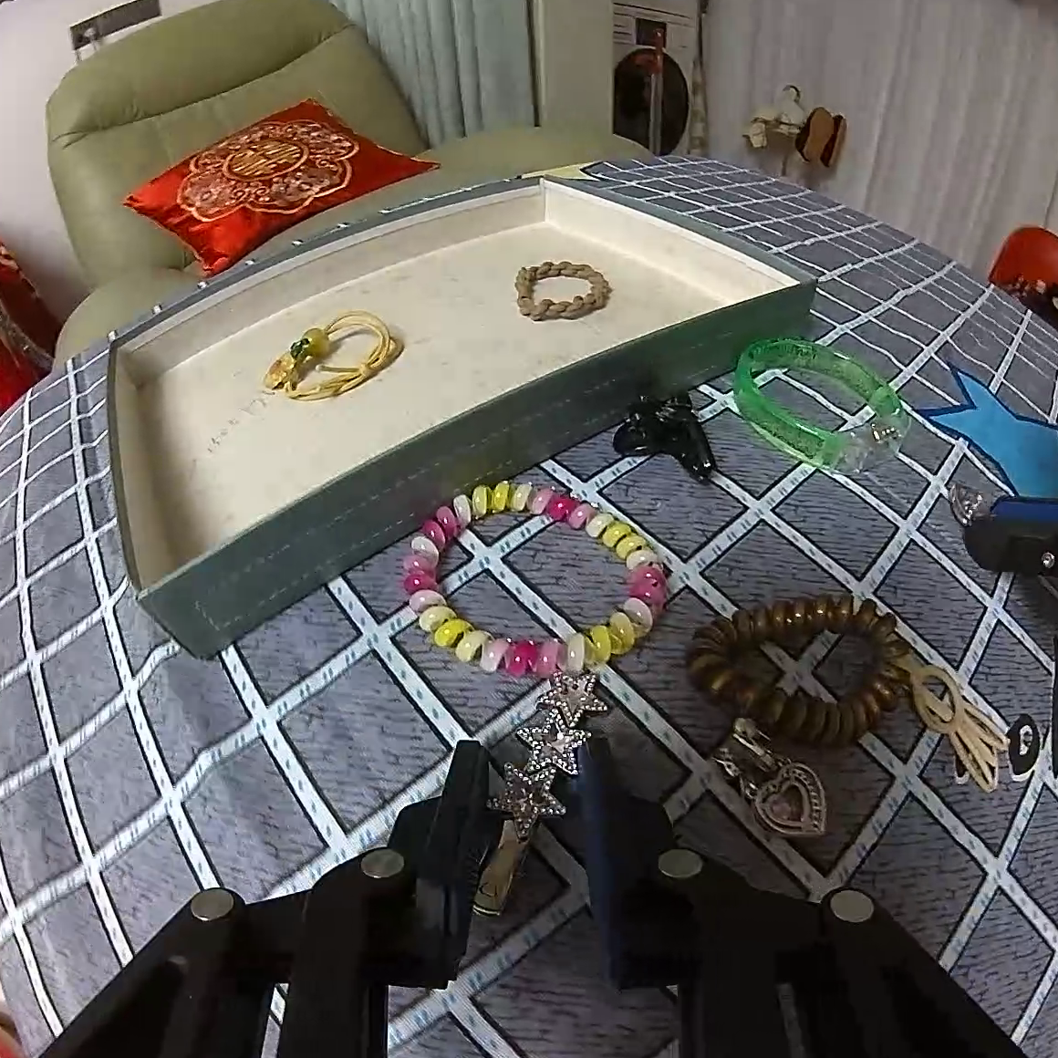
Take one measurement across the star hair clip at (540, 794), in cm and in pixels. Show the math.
True size ≈ 1.5 cm
Edge pixels: (504, 779), (562, 803)
Size in pixels = sqrt((562 - 504)^2 + (803 - 779)^2) = 63 px
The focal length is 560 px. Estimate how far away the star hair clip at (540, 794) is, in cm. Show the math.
Distance from the camera = focal length * true size / size in pixels = 560 * 1.5 / 63 = 13.3 cm
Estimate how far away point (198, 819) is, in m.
0.12
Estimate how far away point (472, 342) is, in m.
0.22
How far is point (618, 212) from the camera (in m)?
0.27
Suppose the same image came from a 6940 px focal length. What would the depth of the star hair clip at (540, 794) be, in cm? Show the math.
Distance from the camera = focal length * true size / size in pixels = 6940 * 1.5 / 63 = 165.2 cm
